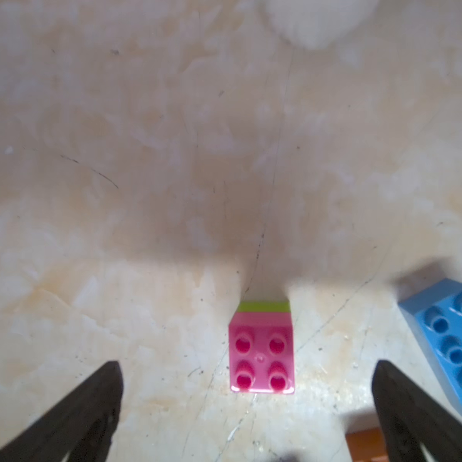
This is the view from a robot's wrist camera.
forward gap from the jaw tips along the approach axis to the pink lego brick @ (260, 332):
0.03 meters
